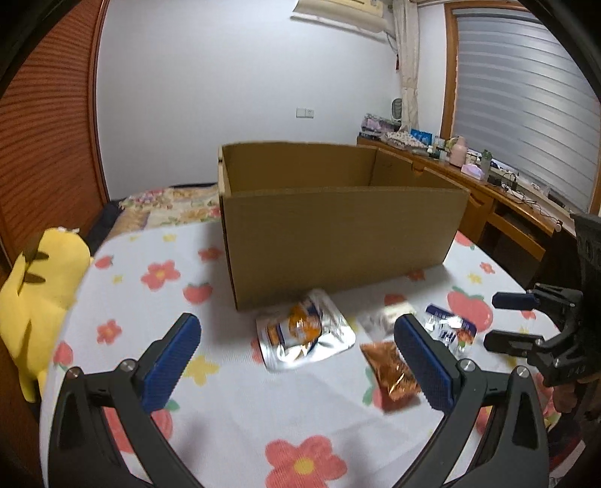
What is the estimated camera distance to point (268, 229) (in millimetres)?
172

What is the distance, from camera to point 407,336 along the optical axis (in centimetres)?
9.1

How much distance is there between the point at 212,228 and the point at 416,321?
32.5 cm

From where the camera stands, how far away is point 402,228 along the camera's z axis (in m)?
0.223

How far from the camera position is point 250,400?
14.4cm

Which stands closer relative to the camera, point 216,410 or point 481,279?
point 216,410

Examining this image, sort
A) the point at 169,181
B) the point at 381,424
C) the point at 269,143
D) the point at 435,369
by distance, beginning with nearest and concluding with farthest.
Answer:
1. the point at 435,369
2. the point at 381,424
3. the point at 269,143
4. the point at 169,181

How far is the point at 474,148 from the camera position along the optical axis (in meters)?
1.313

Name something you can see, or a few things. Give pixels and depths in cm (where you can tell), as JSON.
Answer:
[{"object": "open cardboard box", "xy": [338, 233], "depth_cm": 19.7}, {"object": "clear-wrapped cream biscuit", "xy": [391, 315]}, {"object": "wooden cabinet", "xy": [507, 210]}, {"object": "brown packet", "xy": [391, 372], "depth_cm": 15.8}, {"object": "yellow plush toy", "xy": [41, 300]}]

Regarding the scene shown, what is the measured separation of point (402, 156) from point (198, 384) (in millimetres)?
1899

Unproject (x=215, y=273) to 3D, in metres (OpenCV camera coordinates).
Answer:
(-0.100, 0.029, 0.262)

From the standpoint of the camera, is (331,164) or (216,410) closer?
(216,410)

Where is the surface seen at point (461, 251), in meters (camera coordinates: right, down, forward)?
(0.295, 0.005, 0.342)

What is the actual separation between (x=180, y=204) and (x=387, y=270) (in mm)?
1079

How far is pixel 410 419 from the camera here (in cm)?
12.9

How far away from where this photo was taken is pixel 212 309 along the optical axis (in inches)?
8.51

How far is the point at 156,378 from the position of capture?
0.197ft

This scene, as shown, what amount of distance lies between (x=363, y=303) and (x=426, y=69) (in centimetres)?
232.4
